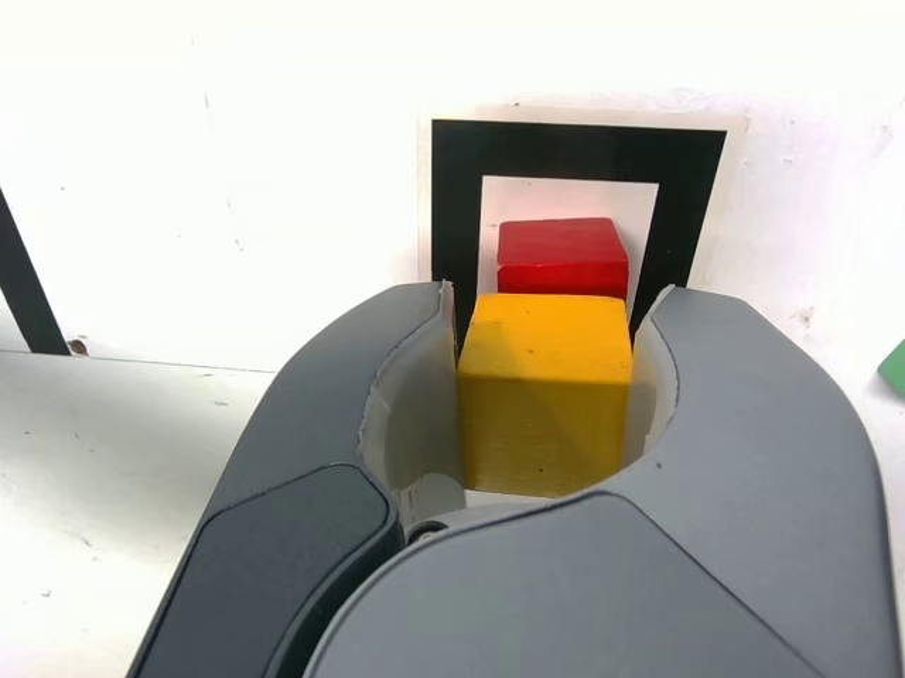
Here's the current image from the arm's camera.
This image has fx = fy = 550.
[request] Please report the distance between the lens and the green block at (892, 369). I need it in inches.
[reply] 8.5 inches
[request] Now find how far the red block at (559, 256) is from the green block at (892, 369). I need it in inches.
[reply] 6.0 inches
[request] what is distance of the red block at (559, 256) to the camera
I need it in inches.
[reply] 6.7 inches
